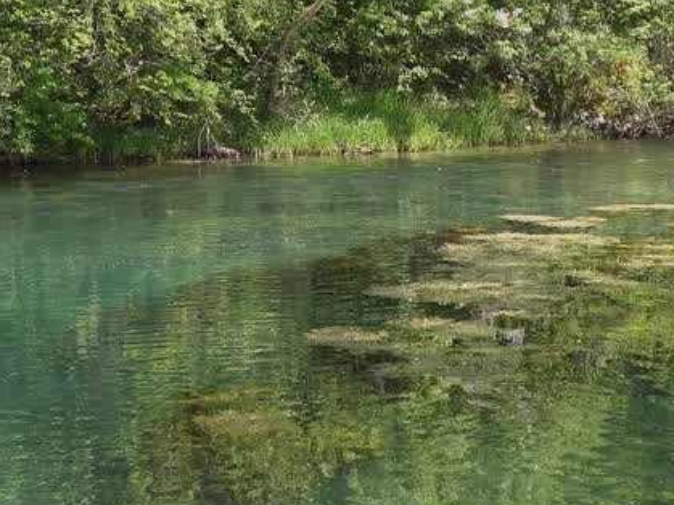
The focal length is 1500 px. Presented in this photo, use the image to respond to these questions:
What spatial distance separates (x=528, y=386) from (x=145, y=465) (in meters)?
3.11

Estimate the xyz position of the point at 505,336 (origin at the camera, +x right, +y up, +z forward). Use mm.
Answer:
(1458, -724, 12927)

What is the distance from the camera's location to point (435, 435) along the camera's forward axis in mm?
9926

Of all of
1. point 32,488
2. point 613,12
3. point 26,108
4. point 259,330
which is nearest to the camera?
point 32,488

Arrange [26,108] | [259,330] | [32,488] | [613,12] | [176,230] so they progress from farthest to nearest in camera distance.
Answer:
1. [613,12]
2. [26,108]
3. [176,230]
4. [259,330]
5. [32,488]

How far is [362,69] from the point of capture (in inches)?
1395

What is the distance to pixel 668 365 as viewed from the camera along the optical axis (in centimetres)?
1168

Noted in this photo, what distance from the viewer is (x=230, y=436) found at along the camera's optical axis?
10.1 metres

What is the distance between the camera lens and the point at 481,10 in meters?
34.4

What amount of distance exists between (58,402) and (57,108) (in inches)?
778

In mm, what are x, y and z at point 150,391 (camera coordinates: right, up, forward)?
(-1391, -1035, 11411)

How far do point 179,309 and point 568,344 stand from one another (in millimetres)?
4135

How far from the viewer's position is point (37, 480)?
927cm

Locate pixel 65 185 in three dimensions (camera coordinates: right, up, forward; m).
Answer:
(-4.85, 1.21, 27.06)

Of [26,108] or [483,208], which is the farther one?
[26,108]

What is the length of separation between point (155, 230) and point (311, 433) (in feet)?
35.5

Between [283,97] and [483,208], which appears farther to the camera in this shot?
[283,97]

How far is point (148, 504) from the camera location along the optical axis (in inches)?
343

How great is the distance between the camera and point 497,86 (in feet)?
120

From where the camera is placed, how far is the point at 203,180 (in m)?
27.5

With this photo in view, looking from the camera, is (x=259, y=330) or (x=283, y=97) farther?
(x=283, y=97)

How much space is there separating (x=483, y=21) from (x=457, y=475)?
26.7 meters

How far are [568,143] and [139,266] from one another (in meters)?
19.2
